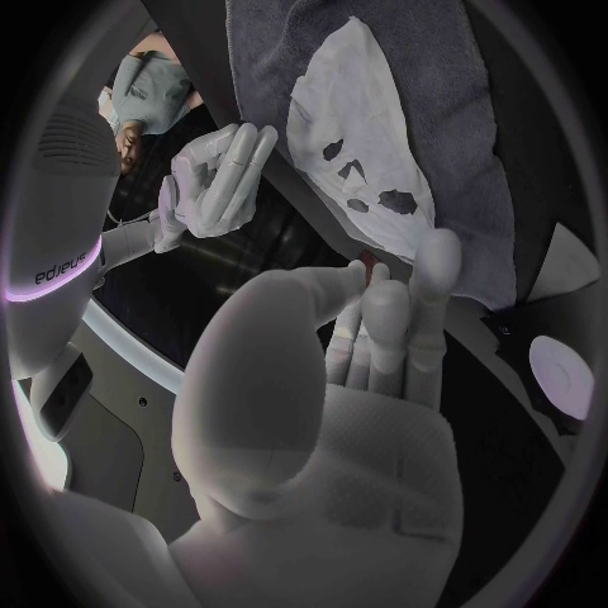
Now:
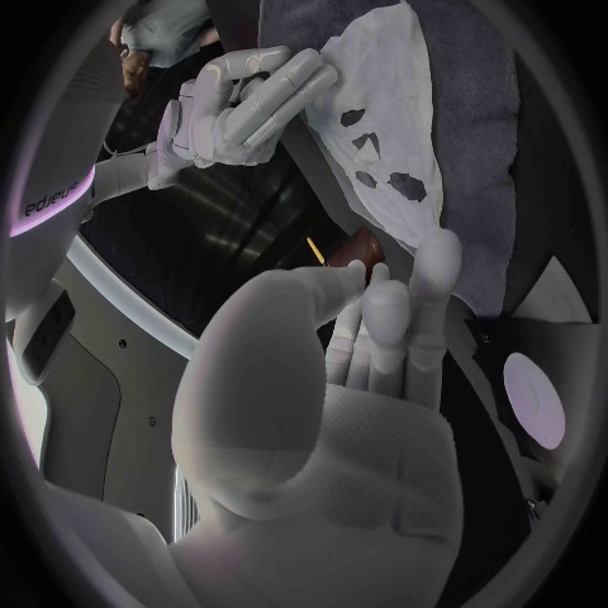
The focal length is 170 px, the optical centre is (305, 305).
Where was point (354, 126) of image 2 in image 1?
[336, 158]
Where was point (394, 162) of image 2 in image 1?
[380, 182]
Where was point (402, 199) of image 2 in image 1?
[395, 216]
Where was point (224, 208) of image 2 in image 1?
[231, 259]
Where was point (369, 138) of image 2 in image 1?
[352, 166]
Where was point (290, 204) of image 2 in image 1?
[294, 244]
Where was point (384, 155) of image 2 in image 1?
[369, 178]
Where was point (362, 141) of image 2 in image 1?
[347, 170]
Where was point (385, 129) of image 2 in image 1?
[365, 153]
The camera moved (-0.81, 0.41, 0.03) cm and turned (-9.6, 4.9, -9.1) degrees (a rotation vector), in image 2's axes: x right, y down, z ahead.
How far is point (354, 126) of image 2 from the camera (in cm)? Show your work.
Match in image 1: (336, 158)
Lens distortion: too large to triangulate
Depth by eye ≈ 13.4 cm
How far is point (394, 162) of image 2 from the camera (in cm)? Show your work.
Match in image 1: (380, 182)
Lens distortion: too large to triangulate
Depth by eye ≈ 12.2 cm
